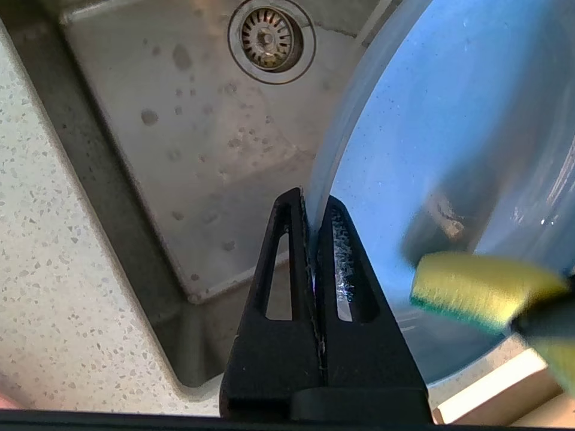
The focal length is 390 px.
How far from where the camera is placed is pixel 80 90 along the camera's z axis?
1.434 feet

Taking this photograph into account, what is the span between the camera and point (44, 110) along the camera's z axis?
0.245 meters

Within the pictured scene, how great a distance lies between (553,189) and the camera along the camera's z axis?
21.4cm

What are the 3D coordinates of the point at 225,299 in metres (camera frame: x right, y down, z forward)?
(-0.077, 0.103, 0.472)

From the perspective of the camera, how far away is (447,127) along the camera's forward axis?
170mm

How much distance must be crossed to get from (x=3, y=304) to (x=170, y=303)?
21.4 cm

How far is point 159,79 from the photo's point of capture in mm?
472

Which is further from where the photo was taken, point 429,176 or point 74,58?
point 74,58

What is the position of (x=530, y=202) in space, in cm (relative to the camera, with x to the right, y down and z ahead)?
(13.0, -0.7, 21.4)

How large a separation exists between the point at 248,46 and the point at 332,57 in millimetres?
118

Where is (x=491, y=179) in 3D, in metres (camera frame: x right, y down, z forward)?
(0.102, -0.018, 0.200)

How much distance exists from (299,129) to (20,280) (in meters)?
0.377

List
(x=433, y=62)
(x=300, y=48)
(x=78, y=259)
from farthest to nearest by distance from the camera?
1. (x=300, y=48)
2. (x=78, y=259)
3. (x=433, y=62)

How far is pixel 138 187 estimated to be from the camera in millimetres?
457

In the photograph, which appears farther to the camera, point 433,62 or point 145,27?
point 145,27

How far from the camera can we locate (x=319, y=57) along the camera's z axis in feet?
1.766

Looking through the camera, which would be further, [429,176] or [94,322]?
[94,322]

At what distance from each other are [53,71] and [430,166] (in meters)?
0.409

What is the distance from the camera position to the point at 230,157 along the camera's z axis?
19.51 inches

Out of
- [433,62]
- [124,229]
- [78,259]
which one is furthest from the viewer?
[124,229]

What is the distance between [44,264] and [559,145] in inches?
12.13

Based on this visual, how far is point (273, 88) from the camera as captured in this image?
51.8 centimetres

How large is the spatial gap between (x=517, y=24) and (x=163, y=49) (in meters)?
0.424
